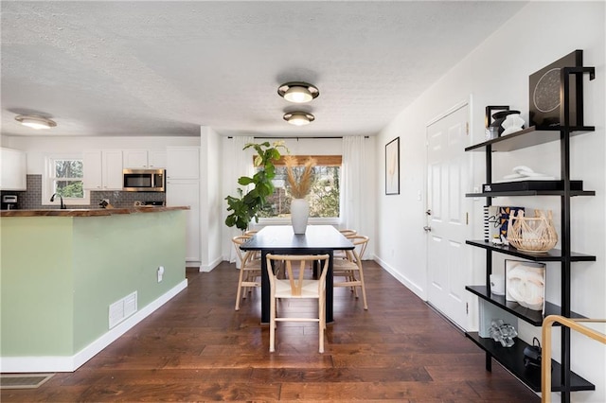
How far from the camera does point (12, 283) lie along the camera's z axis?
6.73 ft

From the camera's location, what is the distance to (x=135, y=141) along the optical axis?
5.68m

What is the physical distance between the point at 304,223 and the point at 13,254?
2.53 meters

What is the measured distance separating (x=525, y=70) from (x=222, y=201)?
4944 millimetres

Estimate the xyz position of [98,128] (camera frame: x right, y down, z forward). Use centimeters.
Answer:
(-365, -131, 503)

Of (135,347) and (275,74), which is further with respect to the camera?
(275,74)

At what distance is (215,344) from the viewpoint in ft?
7.93

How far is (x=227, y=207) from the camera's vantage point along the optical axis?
220 inches

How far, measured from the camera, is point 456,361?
215cm

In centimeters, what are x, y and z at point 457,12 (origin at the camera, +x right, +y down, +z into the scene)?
(106, -130, 193)

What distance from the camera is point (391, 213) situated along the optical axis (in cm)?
476

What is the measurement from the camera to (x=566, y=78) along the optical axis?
1.41 m

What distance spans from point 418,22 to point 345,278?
364cm

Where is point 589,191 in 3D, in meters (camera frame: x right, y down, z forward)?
(1.42, -0.05, 1.40)

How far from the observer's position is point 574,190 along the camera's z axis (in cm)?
143

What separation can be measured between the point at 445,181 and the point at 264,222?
12.5ft

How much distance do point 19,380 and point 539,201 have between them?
366cm

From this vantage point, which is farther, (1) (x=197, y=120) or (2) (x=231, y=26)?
(1) (x=197, y=120)

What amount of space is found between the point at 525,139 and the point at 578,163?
27cm

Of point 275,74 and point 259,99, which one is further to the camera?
point 259,99

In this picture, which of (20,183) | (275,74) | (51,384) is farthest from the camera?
(20,183)

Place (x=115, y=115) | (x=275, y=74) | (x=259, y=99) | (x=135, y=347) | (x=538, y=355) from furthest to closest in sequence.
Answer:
1. (x=115, y=115)
2. (x=259, y=99)
3. (x=275, y=74)
4. (x=135, y=347)
5. (x=538, y=355)

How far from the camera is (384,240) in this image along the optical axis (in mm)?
5117
